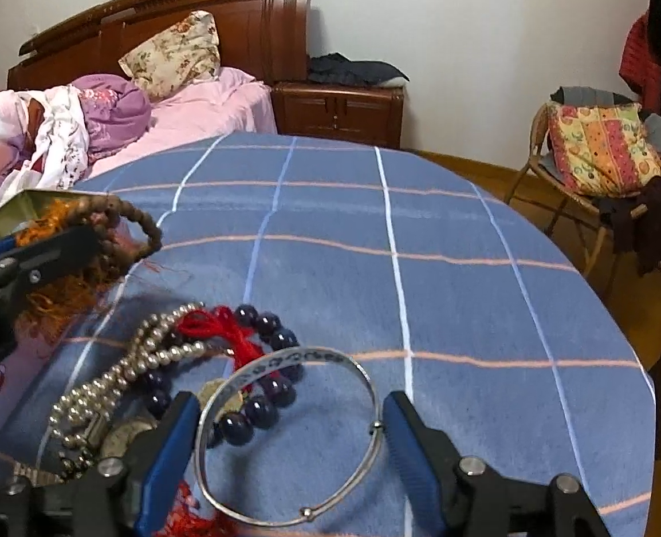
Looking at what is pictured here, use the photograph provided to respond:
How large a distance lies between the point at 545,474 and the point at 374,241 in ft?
0.599

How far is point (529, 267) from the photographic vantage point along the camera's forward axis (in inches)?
9.18

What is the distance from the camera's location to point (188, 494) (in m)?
0.116

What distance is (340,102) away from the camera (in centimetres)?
130.8

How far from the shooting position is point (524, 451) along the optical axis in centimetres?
13.1

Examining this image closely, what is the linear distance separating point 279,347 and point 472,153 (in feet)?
6.160

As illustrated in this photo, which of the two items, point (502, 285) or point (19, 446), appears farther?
point (502, 285)

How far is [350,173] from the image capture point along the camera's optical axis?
1.061 ft

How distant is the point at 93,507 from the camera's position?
0.047m

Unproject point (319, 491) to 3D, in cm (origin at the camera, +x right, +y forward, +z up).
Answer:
(-0.2, 12.4, -9.1)

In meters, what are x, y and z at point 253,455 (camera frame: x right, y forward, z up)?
(-0.032, 0.135, -0.081)

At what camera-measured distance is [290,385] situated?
0.524 ft

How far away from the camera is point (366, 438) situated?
0.142 metres

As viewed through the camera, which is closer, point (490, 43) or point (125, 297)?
point (125, 297)

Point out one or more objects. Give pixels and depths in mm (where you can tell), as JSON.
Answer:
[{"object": "bead bracelet", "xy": [137, 225]}, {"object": "blue checked cloth", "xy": [469, 288], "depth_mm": 214}, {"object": "silver bangle", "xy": [292, 515]}, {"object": "pearl strand", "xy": [137, 368]}]

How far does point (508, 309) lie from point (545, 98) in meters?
1.855

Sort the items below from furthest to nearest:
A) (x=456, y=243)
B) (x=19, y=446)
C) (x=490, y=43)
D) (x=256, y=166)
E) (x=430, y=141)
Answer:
(x=430, y=141) > (x=490, y=43) > (x=256, y=166) > (x=456, y=243) > (x=19, y=446)

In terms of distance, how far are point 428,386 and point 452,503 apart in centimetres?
10.0
